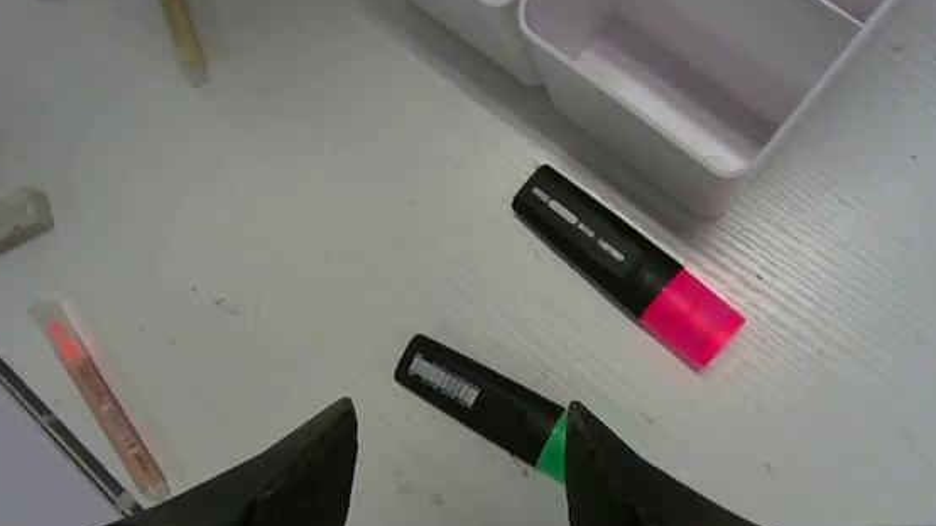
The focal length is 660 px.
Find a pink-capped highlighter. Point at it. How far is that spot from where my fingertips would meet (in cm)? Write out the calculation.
Where the fingertips would meet: at (459, 415), depth ≈ 14.9 cm
Pink-capped highlighter: at (639, 276), depth ≈ 26.2 cm
Forward = object depth - fingertip depth = 26.2 - 14.9 = 11.3 cm
Right of the fingertips ≈ 6.7 cm
Down from the fingertips ≈ -4.2 cm
Distance = √(forward² + right² + down²) = √(11.3² + 6.7² + (-4.2)²) = 13.8 cm
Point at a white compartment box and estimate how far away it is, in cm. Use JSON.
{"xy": [686, 43], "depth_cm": 25.7}
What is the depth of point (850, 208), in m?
0.259
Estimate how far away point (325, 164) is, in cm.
31.1
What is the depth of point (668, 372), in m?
0.273
